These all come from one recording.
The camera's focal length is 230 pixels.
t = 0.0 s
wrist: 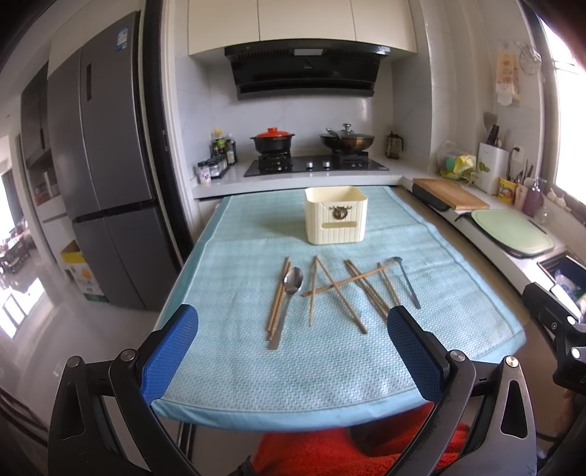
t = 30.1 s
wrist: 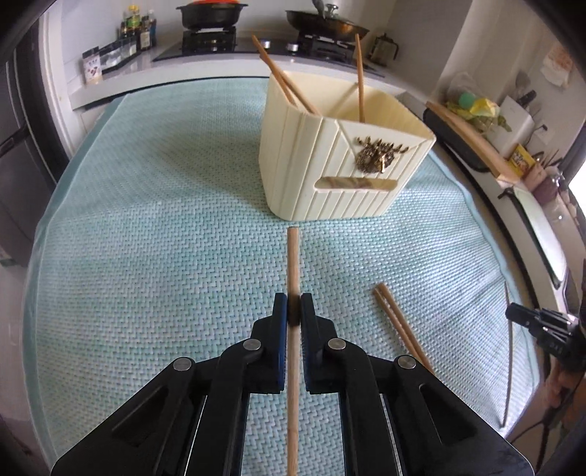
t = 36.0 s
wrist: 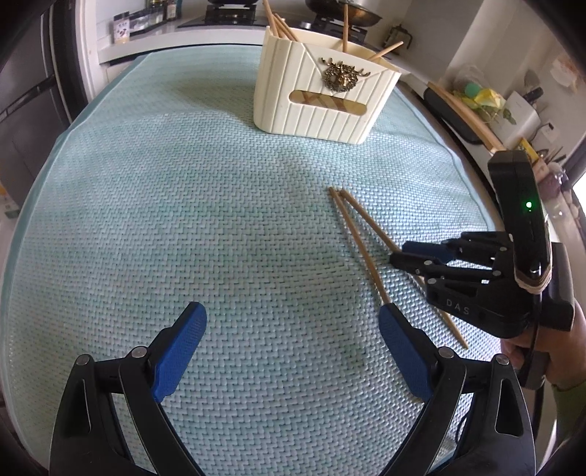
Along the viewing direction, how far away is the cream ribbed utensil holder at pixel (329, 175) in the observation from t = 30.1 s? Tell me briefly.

Somewhere near 19.6 cm.

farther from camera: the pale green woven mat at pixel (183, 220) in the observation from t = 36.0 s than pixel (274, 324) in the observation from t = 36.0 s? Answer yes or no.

Yes.

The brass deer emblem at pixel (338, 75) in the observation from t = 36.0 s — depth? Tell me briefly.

About 19.1 cm.

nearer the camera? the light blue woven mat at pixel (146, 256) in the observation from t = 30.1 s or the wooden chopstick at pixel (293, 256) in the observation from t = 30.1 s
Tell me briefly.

Looks like the wooden chopstick.

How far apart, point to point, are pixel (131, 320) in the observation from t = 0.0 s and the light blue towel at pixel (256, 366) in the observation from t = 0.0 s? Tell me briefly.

Around 153.1 cm, point to point.

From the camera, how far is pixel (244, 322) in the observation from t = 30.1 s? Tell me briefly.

About 18.3 cm.

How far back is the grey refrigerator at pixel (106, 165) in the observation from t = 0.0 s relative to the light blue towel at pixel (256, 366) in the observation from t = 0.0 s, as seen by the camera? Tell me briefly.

51.0 cm behind.

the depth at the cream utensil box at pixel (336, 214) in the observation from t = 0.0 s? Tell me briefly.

Around 58.2 cm.

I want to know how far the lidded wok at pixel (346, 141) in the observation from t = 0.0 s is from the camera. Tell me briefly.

Close to 109.1 cm.

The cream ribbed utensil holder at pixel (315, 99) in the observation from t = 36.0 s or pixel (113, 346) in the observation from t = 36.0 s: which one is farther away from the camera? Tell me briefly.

Probably the cream ribbed utensil holder at pixel (315, 99) in the observation from t = 36.0 s.

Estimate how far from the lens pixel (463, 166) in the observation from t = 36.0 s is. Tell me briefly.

Its depth is about 38.7 cm.

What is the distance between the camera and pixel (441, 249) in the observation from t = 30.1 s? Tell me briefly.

Approximately 27.7 cm.

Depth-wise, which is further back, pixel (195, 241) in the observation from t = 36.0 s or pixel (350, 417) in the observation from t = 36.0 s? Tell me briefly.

Pixel (195, 241) in the observation from t = 36.0 s lies farther out.

